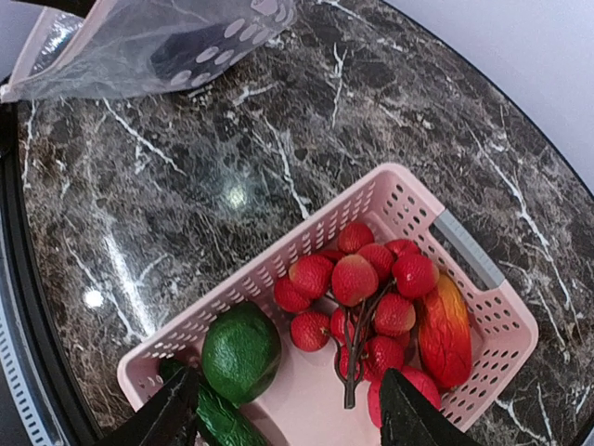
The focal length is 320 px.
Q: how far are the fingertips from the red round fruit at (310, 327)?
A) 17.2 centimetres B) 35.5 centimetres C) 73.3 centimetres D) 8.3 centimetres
A
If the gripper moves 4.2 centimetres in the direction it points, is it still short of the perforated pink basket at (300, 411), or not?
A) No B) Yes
B
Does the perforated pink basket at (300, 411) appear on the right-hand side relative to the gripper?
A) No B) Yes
B
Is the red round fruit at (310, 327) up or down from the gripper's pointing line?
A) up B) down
B
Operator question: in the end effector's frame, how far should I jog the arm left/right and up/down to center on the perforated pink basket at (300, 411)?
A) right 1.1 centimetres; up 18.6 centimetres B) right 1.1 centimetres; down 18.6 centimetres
B
